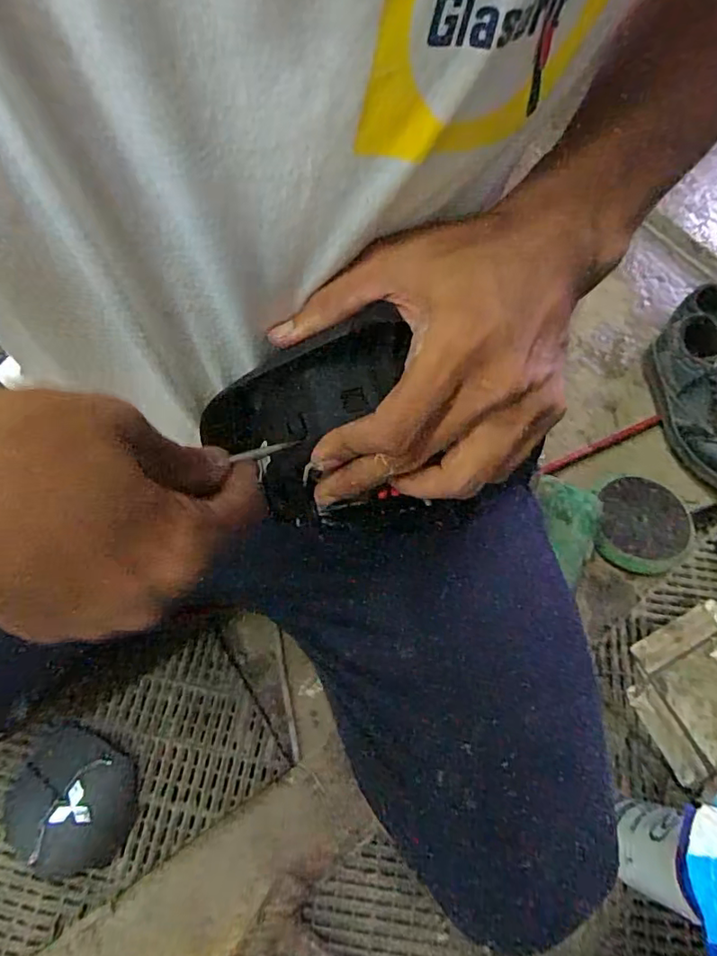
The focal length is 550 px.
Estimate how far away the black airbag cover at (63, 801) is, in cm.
59.6
